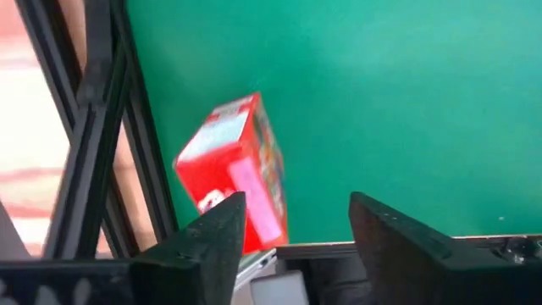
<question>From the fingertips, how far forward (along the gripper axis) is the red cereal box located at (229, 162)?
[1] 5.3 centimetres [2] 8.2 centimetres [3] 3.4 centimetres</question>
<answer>[3] 3.4 centimetres</answer>
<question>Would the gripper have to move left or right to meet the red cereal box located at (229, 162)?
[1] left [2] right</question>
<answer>[1] left</answer>
